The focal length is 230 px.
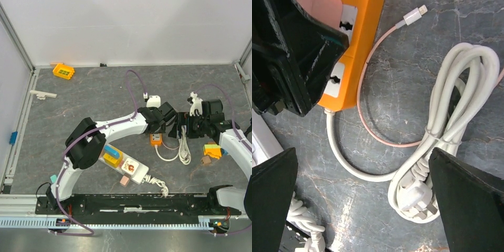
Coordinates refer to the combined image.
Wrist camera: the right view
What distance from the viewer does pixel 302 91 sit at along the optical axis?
0.142 m

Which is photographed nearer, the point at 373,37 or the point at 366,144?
the point at 373,37

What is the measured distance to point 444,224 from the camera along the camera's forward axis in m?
0.124

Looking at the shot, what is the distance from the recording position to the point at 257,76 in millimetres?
142

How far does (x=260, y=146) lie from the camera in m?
0.284

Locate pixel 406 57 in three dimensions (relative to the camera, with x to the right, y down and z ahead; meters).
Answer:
(0.027, -0.066, 0.219)

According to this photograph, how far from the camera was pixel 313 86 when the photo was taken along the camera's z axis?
16.5 centimetres

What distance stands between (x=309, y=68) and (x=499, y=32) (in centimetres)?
15.3

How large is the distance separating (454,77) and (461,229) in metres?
0.114

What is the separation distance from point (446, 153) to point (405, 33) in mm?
132

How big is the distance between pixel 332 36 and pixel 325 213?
0.771ft

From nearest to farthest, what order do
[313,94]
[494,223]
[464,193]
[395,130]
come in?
[494,223] → [464,193] → [313,94] → [395,130]

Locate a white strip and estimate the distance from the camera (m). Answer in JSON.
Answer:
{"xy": [260, 137], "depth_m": 0.290}

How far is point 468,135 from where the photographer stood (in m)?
0.213

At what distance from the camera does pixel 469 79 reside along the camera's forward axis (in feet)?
0.572

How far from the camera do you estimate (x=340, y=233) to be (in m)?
0.302

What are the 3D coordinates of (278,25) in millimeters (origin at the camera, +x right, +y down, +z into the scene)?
(-49, -49, 109)
